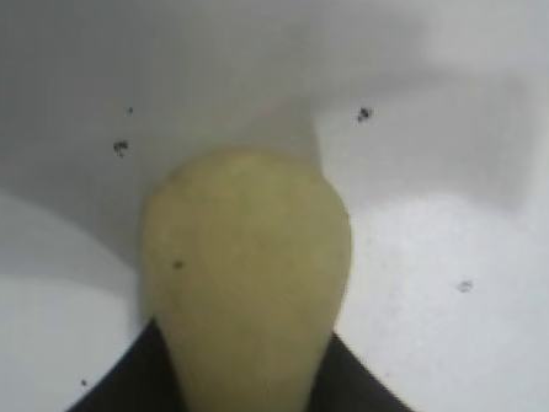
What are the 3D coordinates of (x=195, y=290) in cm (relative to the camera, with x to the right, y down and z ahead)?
(-1.2, 1.3, 9.6)

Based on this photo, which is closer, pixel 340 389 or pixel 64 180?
pixel 340 389

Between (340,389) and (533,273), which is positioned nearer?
(340,389)

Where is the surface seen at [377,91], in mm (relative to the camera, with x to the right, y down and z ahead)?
(18, -20, 110)

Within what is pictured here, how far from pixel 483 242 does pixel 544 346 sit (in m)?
0.028

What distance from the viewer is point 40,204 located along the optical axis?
11.5cm

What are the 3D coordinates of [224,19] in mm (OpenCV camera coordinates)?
(-8, -31, 103)

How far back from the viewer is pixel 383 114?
112 mm

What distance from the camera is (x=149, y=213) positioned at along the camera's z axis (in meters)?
0.111

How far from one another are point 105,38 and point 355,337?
7.4 centimetres

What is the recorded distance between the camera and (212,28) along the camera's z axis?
10.4 centimetres

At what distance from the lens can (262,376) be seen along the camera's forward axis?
0.090m

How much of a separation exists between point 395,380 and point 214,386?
5.5 cm

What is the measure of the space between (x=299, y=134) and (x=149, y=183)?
2.8cm

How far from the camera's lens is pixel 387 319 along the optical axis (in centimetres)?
12.7

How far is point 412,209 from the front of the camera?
11.9 centimetres

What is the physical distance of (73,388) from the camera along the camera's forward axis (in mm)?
132

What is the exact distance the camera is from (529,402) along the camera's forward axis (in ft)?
0.460

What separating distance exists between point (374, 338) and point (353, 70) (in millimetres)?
54

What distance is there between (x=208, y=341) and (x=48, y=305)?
47 millimetres

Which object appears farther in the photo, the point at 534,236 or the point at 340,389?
the point at 534,236
